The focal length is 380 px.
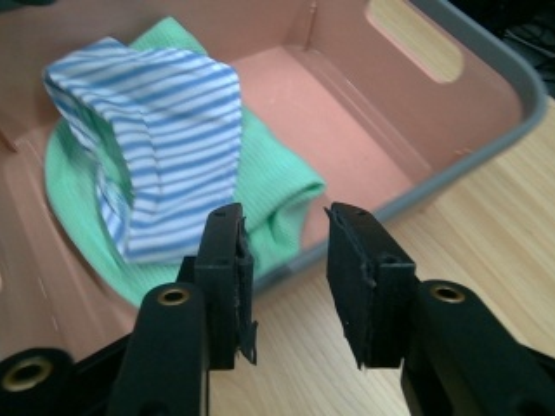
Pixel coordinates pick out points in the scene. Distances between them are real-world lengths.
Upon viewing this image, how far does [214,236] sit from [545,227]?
26.8 cm

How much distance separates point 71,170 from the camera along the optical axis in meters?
0.22

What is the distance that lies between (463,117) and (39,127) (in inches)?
10.54

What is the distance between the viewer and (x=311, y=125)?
0.903 ft

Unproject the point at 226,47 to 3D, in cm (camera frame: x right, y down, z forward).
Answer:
(-3.9, -12.2, 28.3)

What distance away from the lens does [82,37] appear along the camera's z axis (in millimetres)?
213

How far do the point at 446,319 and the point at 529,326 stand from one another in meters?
0.21

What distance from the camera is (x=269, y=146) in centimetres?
22.8

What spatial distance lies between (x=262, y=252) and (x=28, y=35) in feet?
0.57

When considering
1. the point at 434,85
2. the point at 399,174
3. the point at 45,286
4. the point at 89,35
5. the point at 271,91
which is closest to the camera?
the point at 45,286

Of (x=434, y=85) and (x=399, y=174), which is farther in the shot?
(x=399, y=174)

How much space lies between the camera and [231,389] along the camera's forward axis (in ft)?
0.61

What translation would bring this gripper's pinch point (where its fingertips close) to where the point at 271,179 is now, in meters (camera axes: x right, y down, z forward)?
(-0.006, -0.023, 0.103)

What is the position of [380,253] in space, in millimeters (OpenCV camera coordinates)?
(20, 9, 75)

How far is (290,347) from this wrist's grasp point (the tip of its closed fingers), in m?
0.11

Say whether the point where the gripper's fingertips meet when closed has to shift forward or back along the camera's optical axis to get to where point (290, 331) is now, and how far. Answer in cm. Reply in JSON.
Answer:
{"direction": "forward", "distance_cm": 9.2}

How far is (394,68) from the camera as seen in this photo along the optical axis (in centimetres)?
26.2

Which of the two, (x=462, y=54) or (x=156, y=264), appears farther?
(x=462, y=54)

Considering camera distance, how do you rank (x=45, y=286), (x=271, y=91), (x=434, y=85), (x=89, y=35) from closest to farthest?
1. (x=45, y=286)
2. (x=89, y=35)
3. (x=434, y=85)
4. (x=271, y=91)

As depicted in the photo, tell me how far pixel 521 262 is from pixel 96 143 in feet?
0.89

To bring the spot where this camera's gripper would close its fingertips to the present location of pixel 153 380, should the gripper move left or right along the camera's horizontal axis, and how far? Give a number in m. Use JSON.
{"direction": "left", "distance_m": 0.019}

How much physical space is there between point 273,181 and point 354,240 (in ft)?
0.44

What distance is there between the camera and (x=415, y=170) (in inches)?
10.48

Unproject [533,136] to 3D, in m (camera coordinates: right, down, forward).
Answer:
(0.202, -0.057, 0.310)

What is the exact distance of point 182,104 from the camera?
0.732ft

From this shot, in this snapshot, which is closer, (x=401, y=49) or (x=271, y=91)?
(x=401, y=49)

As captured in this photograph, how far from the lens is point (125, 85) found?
0.21 metres
